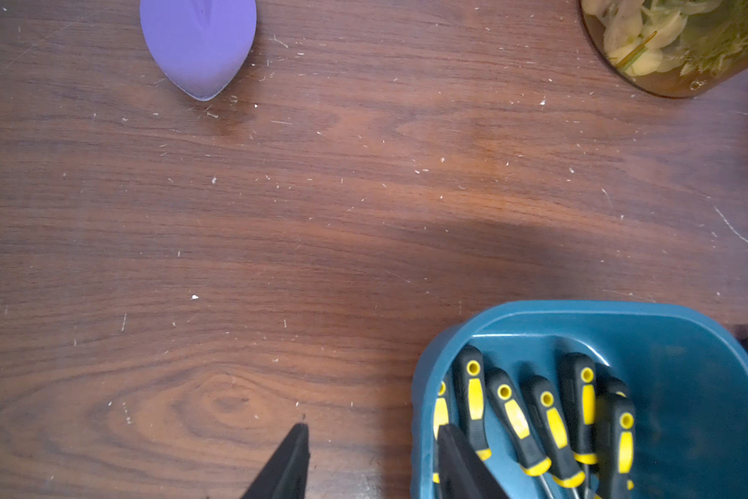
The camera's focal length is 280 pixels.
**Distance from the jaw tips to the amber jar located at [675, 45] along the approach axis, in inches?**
around 6.9 in

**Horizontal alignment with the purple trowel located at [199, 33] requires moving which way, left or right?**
left

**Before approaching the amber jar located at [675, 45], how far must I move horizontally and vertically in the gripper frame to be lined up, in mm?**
right: 210 mm, up: 130 mm

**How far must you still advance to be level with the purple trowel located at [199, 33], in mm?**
around 166 mm

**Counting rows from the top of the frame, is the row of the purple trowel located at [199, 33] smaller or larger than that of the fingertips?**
smaller

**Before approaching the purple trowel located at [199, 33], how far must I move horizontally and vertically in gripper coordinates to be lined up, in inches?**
left: 4.4 in, up: 5.3 in

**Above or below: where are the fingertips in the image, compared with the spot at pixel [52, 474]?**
above

